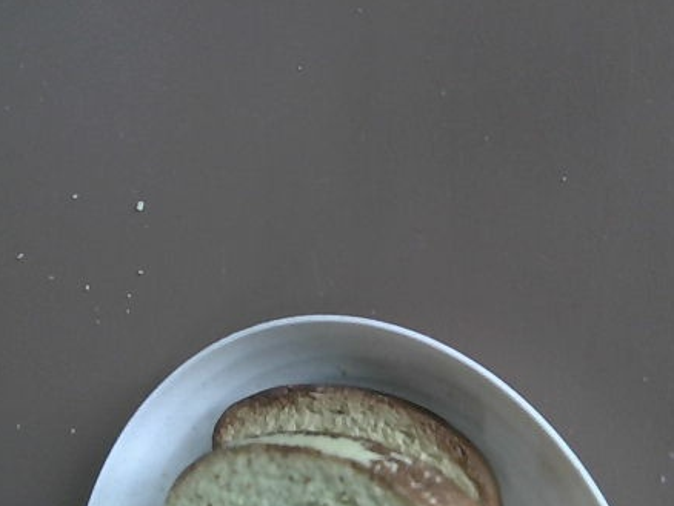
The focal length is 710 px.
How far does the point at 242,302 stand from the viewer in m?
0.28

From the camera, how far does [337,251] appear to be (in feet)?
0.86

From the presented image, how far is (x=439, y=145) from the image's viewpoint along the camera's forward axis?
0.821ft

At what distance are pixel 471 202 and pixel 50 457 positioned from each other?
21.4cm

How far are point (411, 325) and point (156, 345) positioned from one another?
0.11 metres

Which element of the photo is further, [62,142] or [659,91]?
[62,142]

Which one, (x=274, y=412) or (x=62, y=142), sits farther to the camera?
(x=62, y=142)

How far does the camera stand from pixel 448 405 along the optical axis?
0.22 m

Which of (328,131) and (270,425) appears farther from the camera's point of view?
(328,131)

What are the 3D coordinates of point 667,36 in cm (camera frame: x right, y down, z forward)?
(10.3, -6.7, 22.1)

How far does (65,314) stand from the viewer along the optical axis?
1.056ft

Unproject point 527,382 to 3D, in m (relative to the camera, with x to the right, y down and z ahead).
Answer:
(0.060, 0.041, 0.221)

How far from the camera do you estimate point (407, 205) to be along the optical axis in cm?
25.2

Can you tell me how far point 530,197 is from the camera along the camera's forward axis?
9.13 inches

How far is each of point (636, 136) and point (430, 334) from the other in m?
0.09

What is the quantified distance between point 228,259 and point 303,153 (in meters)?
0.05

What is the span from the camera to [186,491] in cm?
19.6

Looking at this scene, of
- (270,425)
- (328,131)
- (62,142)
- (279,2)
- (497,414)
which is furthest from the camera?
(62,142)

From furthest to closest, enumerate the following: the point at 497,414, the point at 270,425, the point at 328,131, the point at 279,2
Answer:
the point at 279,2, the point at 328,131, the point at 270,425, the point at 497,414

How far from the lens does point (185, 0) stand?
320mm

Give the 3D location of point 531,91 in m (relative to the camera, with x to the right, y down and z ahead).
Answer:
(0.065, -0.054, 0.238)

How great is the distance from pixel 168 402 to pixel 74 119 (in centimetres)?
15.7

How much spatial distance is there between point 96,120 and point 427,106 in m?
0.16
